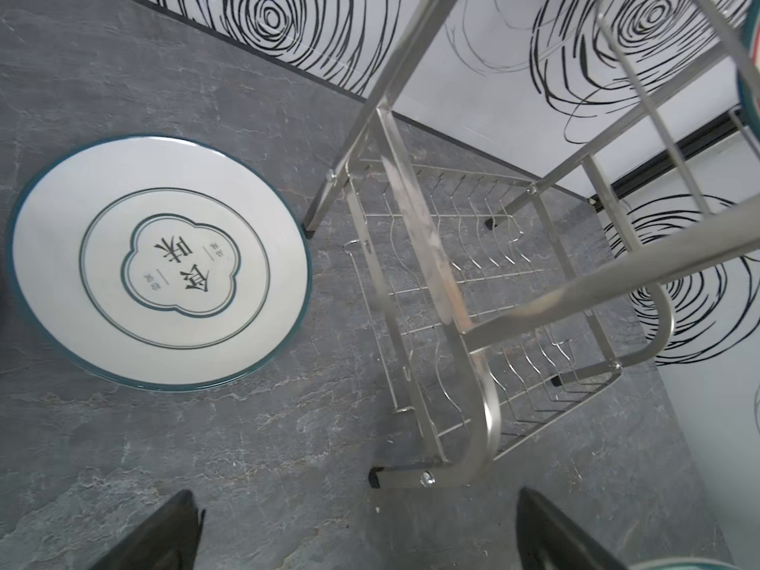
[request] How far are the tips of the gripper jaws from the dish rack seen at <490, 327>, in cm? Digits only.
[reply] 10.9
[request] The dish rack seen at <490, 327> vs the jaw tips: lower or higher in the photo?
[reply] higher
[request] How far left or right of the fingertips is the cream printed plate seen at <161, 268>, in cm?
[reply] 15.1 to the left
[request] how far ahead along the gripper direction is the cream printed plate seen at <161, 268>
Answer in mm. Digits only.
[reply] 189
